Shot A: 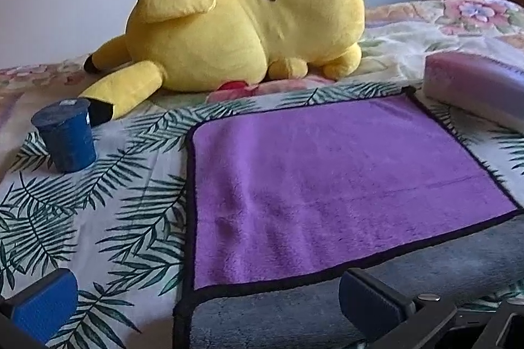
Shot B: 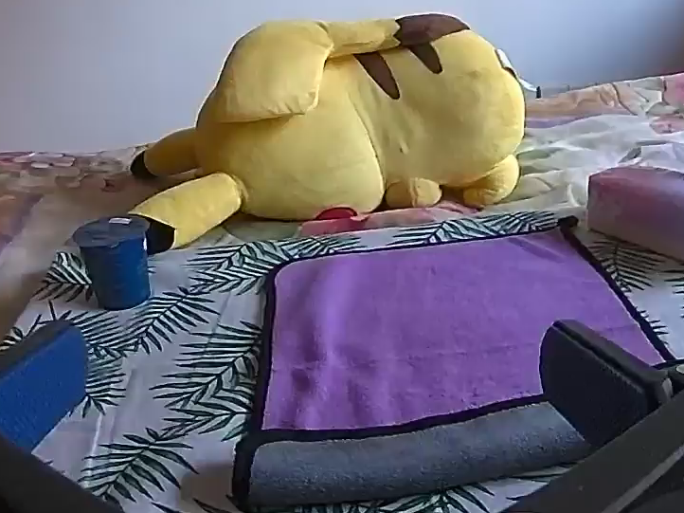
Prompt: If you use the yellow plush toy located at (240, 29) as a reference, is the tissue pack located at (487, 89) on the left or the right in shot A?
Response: right

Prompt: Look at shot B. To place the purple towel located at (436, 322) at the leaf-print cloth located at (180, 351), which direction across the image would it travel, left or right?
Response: left

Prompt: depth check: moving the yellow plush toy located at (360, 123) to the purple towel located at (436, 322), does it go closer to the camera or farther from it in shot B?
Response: closer

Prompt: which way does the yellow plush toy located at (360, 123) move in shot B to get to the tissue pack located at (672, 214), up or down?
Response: down

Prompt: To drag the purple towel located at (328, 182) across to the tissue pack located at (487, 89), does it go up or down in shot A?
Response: up

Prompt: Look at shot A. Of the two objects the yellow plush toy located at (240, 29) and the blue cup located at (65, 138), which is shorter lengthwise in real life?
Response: blue cup

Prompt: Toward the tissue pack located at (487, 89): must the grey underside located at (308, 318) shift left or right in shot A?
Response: right

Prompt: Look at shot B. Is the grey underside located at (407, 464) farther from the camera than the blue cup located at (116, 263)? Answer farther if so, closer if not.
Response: closer

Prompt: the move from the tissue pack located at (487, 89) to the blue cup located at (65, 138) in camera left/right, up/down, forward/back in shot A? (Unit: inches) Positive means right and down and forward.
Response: [-18.7, +2.4, +0.8]

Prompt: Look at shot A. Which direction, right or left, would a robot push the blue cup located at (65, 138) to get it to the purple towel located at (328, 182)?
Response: right

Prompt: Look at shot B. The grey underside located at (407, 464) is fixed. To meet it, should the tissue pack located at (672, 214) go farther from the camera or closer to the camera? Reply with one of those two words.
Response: closer

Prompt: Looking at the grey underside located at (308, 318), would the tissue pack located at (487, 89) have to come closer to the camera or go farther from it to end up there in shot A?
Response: closer

